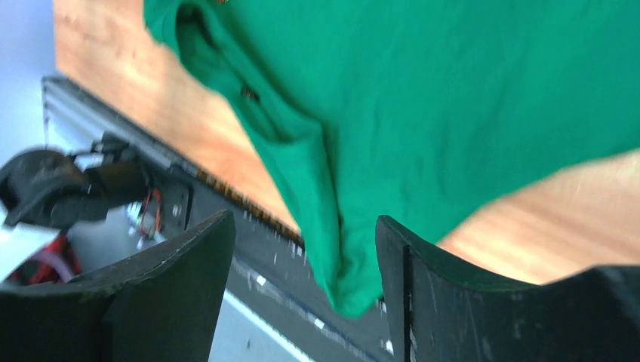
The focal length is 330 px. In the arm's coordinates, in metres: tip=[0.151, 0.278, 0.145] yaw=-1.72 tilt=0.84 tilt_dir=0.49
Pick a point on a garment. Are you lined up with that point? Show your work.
Garment: pixel (414, 105)
Spot straight below the gripper: (399, 170)
Offset right in the image ≈ 0.010 m
Offset up in the image ≈ 0.049 m
Image right, in the arm's axes = (cos(yaw), sin(yaw)) = (cos(-1.72), sin(-1.72)) = (-0.149, -0.989)
Image up, in the arm's axes = (-sin(yaw), cos(yaw)) = (0.989, -0.149)
Move = offset right × image right + offset up × image up = 0.010 × (-0.149, -0.989) + 0.049 × (0.989, -0.149) = (0.047, -0.017) m
New position = tip + move = (0.151, 0.278) + (0.047, -0.017) = (0.198, 0.261) m
Distance to move = √(0.047² + (-0.017)²) = 0.050 m
Lined up (within 0.02 m)? 0.050 ≥ 0.02, so no
